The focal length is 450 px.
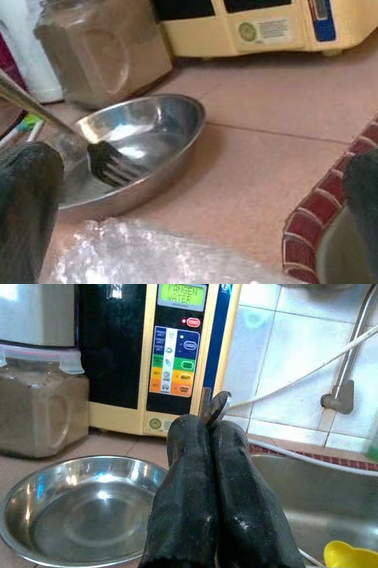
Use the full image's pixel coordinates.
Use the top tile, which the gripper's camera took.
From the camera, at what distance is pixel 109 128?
0.40 meters

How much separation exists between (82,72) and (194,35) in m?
0.12

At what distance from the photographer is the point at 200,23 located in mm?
452

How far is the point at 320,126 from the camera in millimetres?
316

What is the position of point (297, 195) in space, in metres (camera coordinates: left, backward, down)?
(-0.063, -0.259, 0.031)

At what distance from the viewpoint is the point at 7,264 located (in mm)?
70

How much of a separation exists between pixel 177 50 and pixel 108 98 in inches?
3.93

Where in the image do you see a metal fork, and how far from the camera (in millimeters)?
[112,165], 363 millimeters

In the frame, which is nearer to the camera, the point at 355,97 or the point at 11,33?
the point at 355,97

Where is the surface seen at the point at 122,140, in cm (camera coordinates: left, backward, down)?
(6.0, -38.9, -0.1)

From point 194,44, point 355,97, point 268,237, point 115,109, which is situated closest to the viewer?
point 268,237

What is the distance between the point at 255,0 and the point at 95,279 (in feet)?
1.01

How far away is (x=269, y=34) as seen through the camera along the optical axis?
40.4 centimetres

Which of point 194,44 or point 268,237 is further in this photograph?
point 194,44

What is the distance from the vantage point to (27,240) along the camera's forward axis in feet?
0.26

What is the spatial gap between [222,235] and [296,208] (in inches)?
1.75

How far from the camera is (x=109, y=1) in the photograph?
440 mm

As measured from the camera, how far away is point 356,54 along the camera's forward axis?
0.40m
